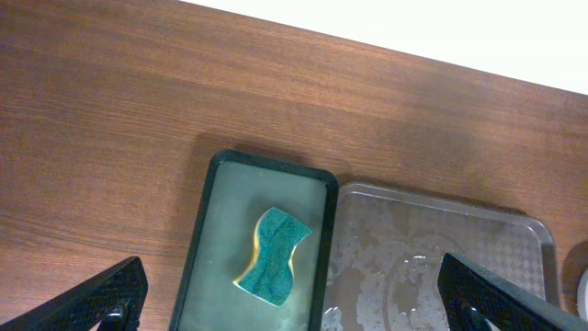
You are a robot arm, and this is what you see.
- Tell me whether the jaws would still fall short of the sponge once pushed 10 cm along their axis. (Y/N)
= Y
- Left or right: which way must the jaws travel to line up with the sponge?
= left
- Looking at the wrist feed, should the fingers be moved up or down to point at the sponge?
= down
